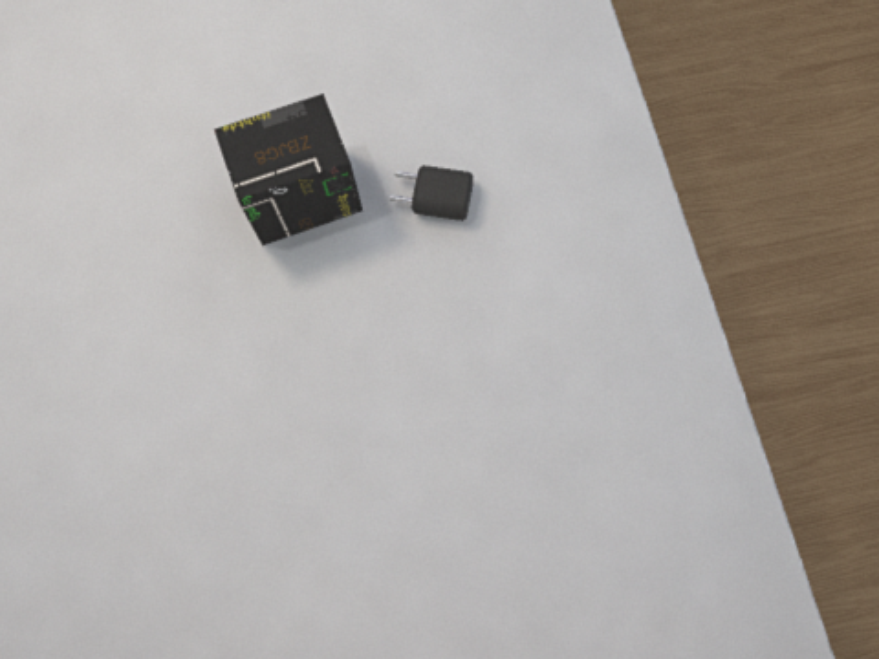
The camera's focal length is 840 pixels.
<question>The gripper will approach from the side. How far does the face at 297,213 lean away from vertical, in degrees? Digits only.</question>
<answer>0</answer>
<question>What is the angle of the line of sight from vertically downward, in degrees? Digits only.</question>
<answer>19</answer>
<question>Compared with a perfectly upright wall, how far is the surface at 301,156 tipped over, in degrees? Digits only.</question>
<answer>90</answer>
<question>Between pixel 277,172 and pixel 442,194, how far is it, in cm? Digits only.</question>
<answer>11.1</answer>
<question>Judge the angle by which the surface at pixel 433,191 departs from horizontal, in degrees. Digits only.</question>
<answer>2</answer>
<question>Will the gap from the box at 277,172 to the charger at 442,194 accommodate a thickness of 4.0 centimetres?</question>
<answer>no</answer>
